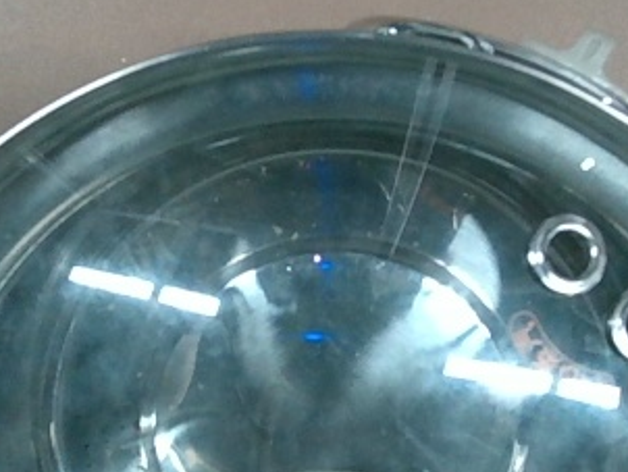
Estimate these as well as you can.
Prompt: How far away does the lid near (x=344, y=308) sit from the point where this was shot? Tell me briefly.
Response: From the lens, the lid near (x=344, y=308) is about 26.7 cm away.

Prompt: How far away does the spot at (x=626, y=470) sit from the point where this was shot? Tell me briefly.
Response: From the lens, the spot at (x=626, y=470) is about 22.2 cm away.

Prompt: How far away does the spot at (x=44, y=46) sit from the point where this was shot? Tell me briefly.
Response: From the lens, the spot at (x=44, y=46) is about 30.5 cm away.

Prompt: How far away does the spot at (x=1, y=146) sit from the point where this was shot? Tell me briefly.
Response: From the lens, the spot at (x=1, y=146) is about 17.0 cm away.

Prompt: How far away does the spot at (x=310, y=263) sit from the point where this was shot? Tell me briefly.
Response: From the lens, the spot at (x=310, y=263) is about 26.1 cm away.

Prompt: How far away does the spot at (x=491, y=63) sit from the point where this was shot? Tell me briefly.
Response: From the lens, the spot at (x=491, y=63) is about 16.4 cm away.

